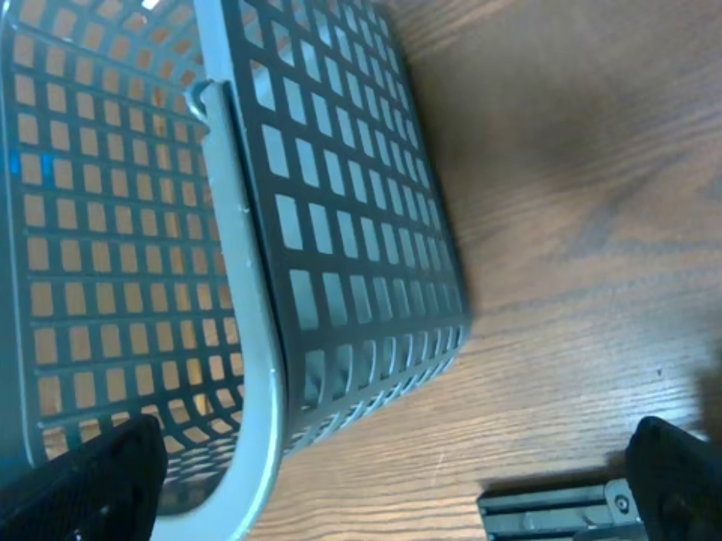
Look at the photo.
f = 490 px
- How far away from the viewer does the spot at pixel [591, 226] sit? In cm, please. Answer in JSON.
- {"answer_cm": 35.7}
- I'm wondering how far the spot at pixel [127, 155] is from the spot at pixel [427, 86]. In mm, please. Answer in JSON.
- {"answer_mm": 266}
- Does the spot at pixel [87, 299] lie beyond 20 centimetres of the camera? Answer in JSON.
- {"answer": true}
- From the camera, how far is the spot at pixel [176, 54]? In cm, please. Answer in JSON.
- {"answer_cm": 44.3}
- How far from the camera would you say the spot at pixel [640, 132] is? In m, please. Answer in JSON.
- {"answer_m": 0.340}
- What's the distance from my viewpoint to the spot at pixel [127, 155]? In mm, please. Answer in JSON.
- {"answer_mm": 408}
